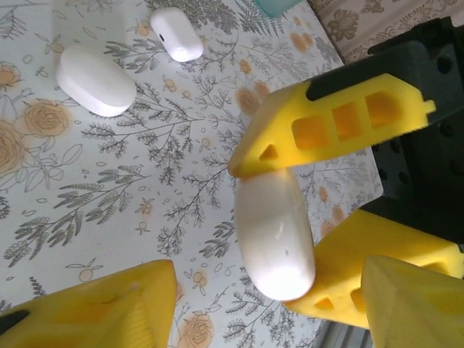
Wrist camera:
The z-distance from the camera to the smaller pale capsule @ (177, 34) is 12.7 in.
